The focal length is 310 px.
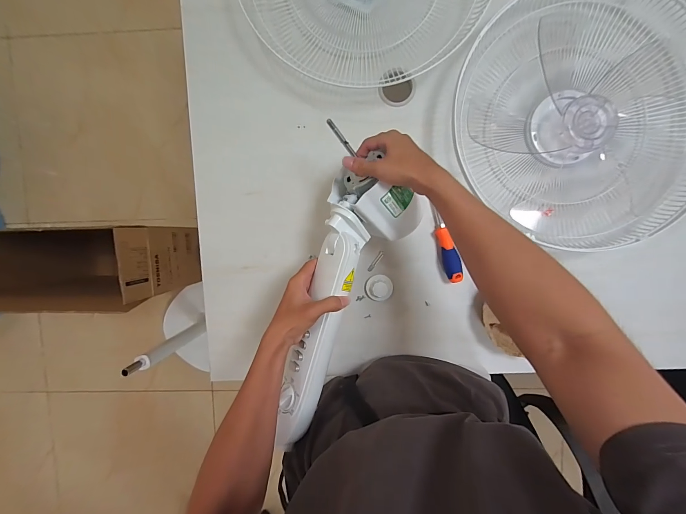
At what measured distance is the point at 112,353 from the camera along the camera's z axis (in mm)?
1560

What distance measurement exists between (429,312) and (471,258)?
27.1cm

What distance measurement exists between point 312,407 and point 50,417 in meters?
1.82

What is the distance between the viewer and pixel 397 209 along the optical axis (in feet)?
1.57

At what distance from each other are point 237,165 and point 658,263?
1.47m

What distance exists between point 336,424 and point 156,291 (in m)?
0.72

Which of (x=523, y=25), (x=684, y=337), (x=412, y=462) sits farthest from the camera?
(x=684, y=337)

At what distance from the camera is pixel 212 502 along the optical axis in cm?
33.6

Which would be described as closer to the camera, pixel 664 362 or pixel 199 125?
pixel 199 125

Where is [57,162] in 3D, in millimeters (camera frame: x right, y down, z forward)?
(-1297, -432, 1400)

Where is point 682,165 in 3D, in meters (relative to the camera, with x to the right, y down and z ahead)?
(0.589, -0.158, 0.534)

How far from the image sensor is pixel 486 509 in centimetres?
23.6

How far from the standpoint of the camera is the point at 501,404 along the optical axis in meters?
0.48

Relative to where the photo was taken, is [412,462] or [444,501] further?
[412,462]

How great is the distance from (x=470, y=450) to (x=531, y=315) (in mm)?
144

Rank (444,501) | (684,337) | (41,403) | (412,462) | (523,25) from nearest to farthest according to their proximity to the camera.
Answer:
(444,501) → (412,462) → (523,25) → (684,337) → (41,403)

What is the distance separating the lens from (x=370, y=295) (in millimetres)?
600

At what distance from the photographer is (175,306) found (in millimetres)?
1382

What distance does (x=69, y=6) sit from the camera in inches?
52.99

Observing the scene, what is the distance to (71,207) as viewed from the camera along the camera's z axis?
4.672 feet

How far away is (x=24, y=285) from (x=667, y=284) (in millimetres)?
2300

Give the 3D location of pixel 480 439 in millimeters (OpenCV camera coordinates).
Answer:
(136, 181, 305)
